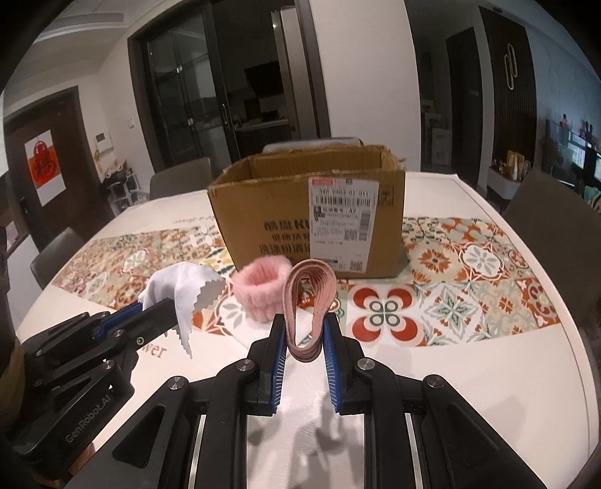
Relative to where the cloth at (195, 286) is, is the printed label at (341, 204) farther from the lens or closer to it?
farther
Keeping the cardboard box at (259, 199) where it is, which way must the patterned tile-print cover at (468, 286) be moved to reach it, right or left?
left
Is the patterned tile-print cover at (468, 286) to the right of the cloth at (195, 286) or to the left of it, in the image?
right
In camera terms, the target is the printed label at (341, 204): what left/right, up/down and forward/back move should the patterned tile-print cover at (468, 286) make to get there? Round it.
left by 19 cm, up by 10 cm, back by 2 cm
To drag the cloth at (195, 286) across to the cardboard box at (259, 199), does it go up or down in the image?
up
Against the cloth at (195, 286), is the cardboard box at (259, 199) farther from or nearer to the camera? Reply farther or closer.
farther
Would a finger opening of 12 cm be wide enough for the printed label? (yes/no)
yes
